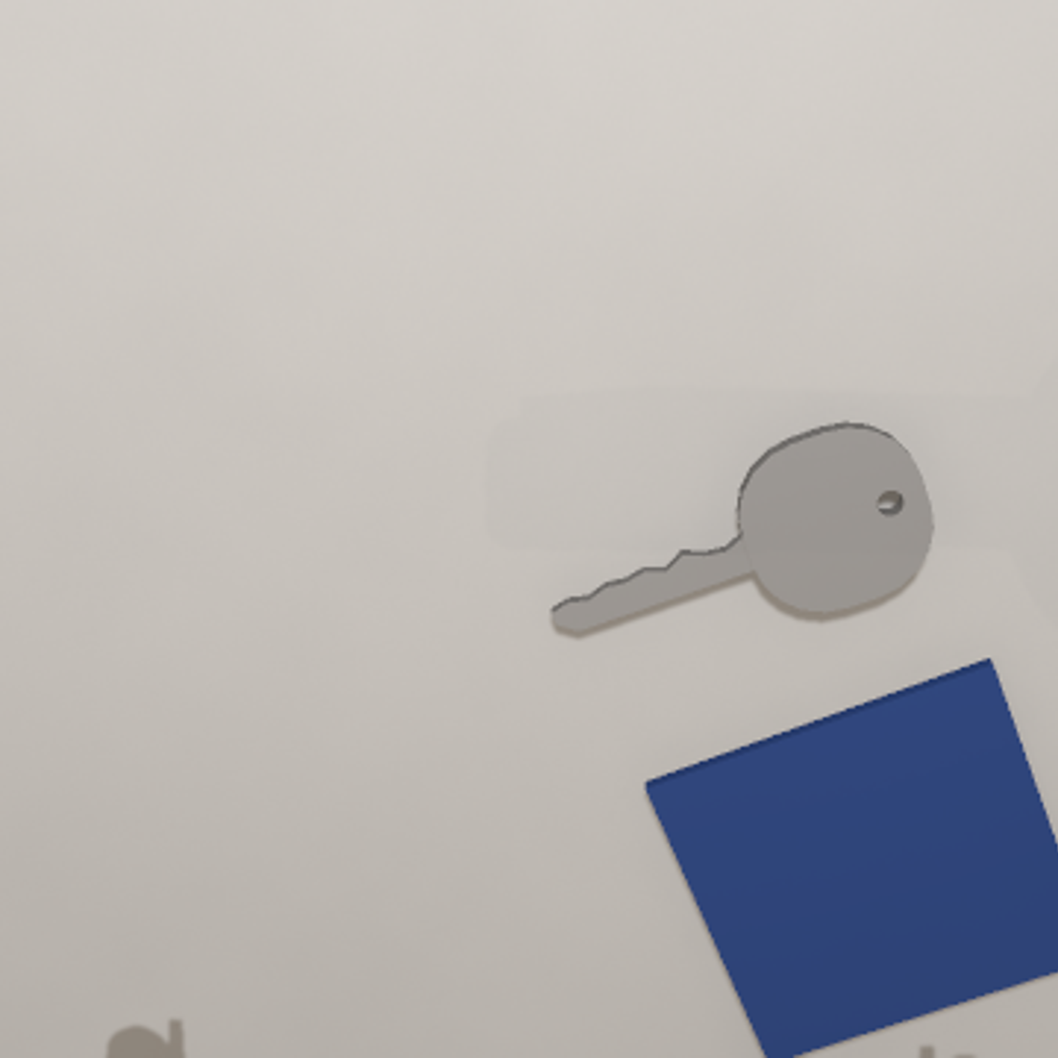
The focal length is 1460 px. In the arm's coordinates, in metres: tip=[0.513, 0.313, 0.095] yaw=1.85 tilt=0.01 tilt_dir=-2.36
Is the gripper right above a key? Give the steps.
Key: at (797, 530)
Going straight down, the gripper lands at: (552, 526)
Error right in the image: about 0.036 m
Error up in the image: about 0.002 m
Image right, in the arm's axes = (cos(yaw), sin(yaw)) = (cos(1.85), sin(1.85)) = (-0.276, 0.961)
Image up, in the arm's axes = (-sin(yaw), cos(yaw)) = (-0.961, -0.276)
Move = error right * image right + error up * image up = 0.036 * (-0.276, 0.961) + 0.002 * (-0.961, -0.276) = (-0.012, 0.034) m
Target = tip + move = (0.513, 0.313) + (-0.012, 0.034) = (0.501, 0.347) m
Length of the move = sqrt((-0.012)^2 + 0.034^2) = 0.036 m
Lined up (within 0.02 m)? 0.036 >= 0.02, so no
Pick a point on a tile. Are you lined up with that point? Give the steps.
Tile: at (874, 862)
Going straight down, the gripper lands at: (552, 526)
Error right in the image: about 0.054 m
Error up in the image: about -0.055 m
Image right, in the arm's axes = (cos(yaw), sin(yaw)) = (cos(1.85), sin(1.85)) = (-0.276, 0.961)
Image up, in the arm's axes = (-sin(yaw), cos(yaw)) = (-0.961, -0.276)
Move = error right * image right + error up * image up = 0.054 * (-0.276, 0.961) + (-0.055) * (-0.961, -0.276) = (0.038, 0.067) m
Target = tip + move = (0.513, 0.313) + (0.038, 0.067) = (0.551, 0.380) m
Length of the move = sqrt(0.038^2 + 0.067^2) = 0.077 m
Lined up (within 0.02 m)? 0.077 >= 0.02, so no
